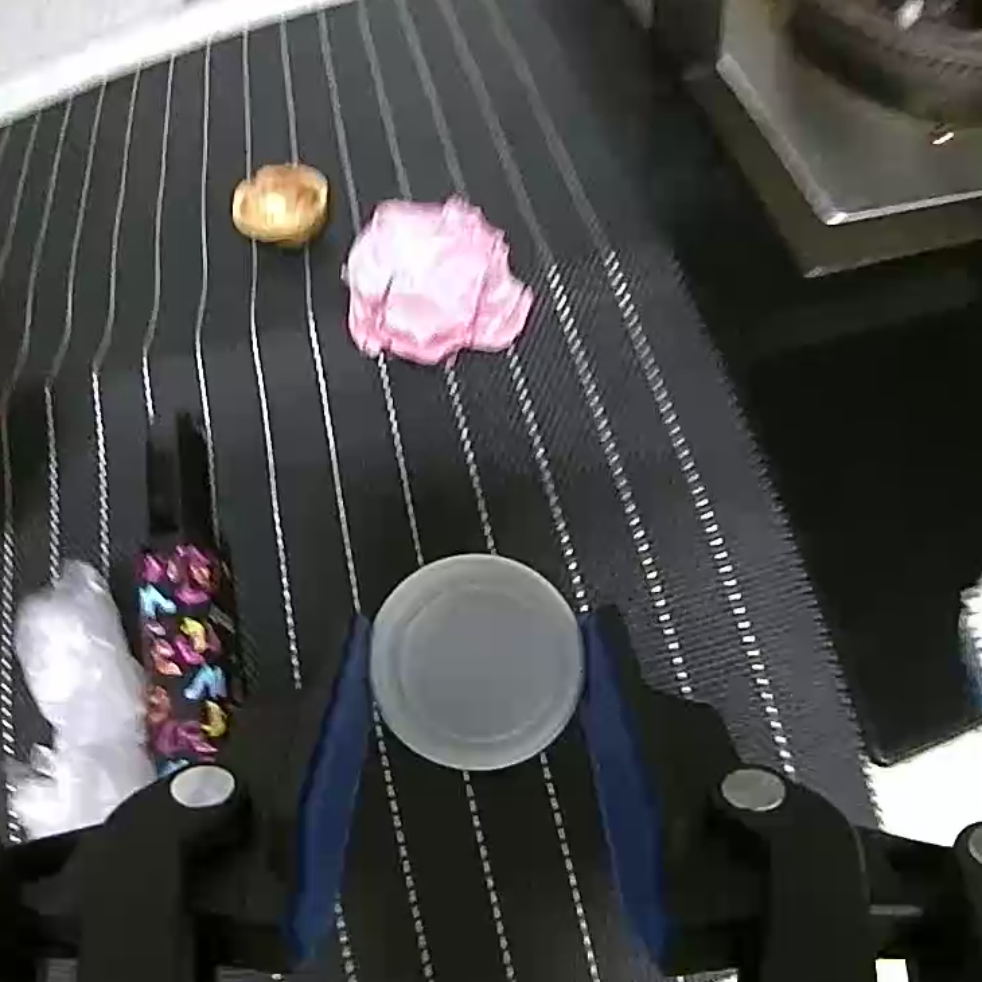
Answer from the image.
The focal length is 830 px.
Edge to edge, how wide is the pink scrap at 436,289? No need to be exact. about 2 inches
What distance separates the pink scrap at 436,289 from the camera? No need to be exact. about 9 inches
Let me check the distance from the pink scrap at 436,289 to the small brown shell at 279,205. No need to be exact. about 4 inches
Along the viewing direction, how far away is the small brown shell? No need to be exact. about 11 inches
